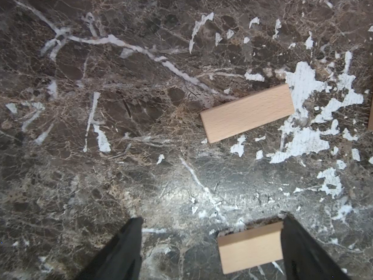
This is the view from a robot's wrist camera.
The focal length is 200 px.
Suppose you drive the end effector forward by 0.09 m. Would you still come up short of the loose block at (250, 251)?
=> nope
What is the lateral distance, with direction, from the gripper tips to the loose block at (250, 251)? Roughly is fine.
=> right: 0.04 m
